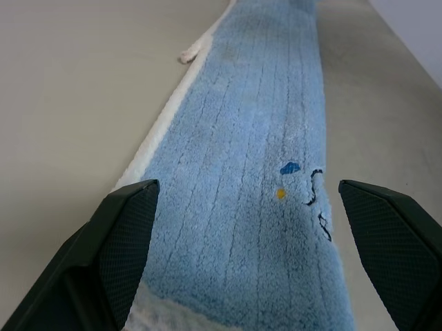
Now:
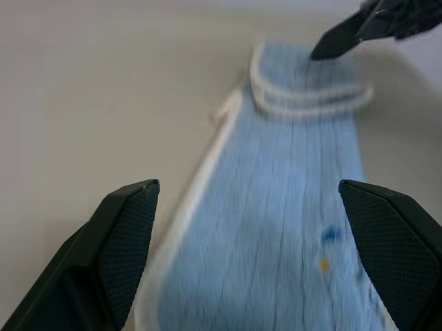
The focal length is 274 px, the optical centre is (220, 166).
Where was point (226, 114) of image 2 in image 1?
[195, 57]
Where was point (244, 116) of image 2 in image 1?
[213, 60]
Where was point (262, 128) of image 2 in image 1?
[232, 72]
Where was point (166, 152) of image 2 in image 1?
[131, 92]
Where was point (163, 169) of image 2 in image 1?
[127, 110]
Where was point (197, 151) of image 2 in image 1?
[164, 92]
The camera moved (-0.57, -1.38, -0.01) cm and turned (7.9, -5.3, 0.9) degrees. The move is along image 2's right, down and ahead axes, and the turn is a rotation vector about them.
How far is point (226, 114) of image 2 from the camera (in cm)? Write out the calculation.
In image 1: (195, 57)
Lens distortion: small
With the camera's turn undone = (195, 57) rotated by (-7.9, 5.3, -0.9) degrees = (220, 99)
Parallax in y = 99 - 114 = -15 px
Pixels from centre = 99 - 166 = -67 px
Depth = (focal length * move down - pixels from centre * move ahead) / parallax = (274 * (-1.38) - (-67) * (-0.01)) / (-15) = (-378.12 - 0.67) / (-15) = -378.79 / (-15) = 25.3 cm
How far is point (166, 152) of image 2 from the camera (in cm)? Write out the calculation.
In image 1: (131, 92)
Lens distortion: small
With the camera's turn undone = (131, 92) rotated by (-7.9, 5.3, -0.9) degrees = (159, 134)
Parallax in y = 134 - 152 = -18 px
Pixels from centre = 134 - 166 = -32 px
Depth = (focal length * move down - pixels from centre * move ahead) / parallax = (274 * (-1.38) - (-32) * (-0.01)) / (-18) = (-378.12 - 0.32) / (-18) = -378.44 / (-18) = 21.0 cm
